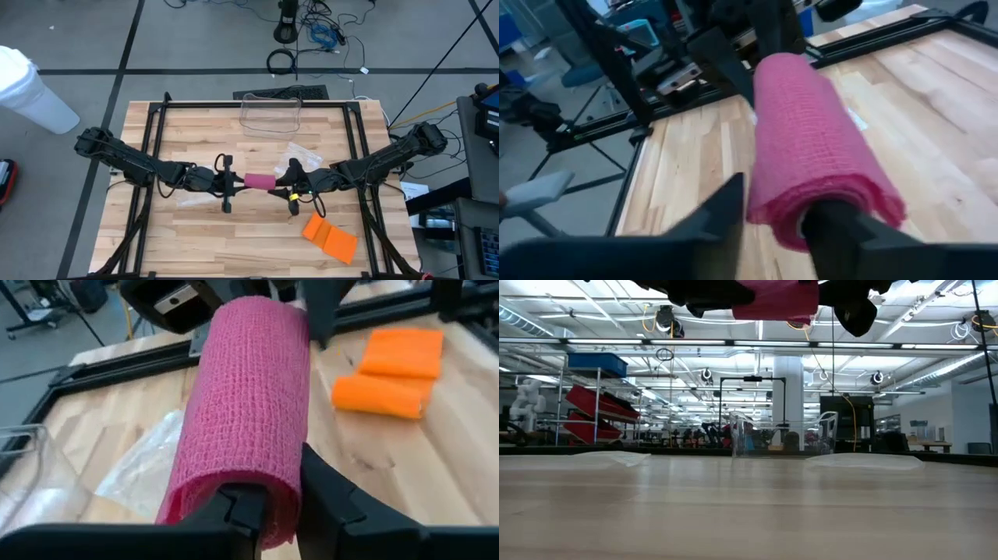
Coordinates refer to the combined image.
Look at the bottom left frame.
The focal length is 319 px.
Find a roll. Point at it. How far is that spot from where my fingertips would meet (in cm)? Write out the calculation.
Where the fingertips would meet: pixel (277, 465), depth ≈ 11.0 cm
Roll: pixel (251, 397), depth ≈ 9.5 cm
Forward = object depth − fingertip depth = 9.5 − 11.0 = -1.5 cm
Right of the fingertips ≈ -0.9 cm
Down from the fingertips ≈ -2.2 cm
Straight-line distance = √(forward² + right² + down²) = √((-1.5)² + (-0.9)² + (-2.2)²) = 2.8 cm
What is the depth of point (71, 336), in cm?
330.4
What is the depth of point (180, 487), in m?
0.080
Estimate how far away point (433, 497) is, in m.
0.300
